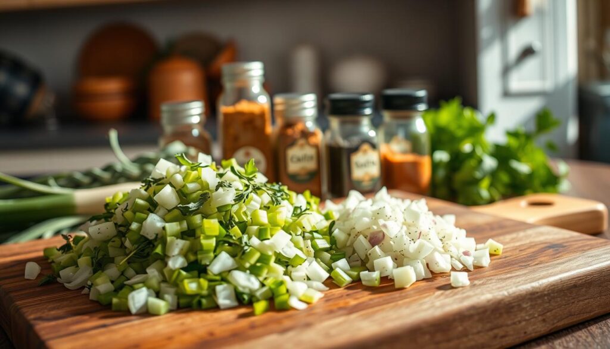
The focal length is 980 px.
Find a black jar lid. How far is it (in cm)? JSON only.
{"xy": [404, 99], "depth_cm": 94.1}
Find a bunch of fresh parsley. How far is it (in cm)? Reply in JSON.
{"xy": [488, 158], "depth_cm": 96.1}
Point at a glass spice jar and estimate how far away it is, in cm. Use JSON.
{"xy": [245, 117], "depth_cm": 95.5}
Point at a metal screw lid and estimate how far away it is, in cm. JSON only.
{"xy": [182, 113], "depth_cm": 95.6}
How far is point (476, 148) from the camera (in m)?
0.968
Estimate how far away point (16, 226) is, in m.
0.914
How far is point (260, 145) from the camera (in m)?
0.958
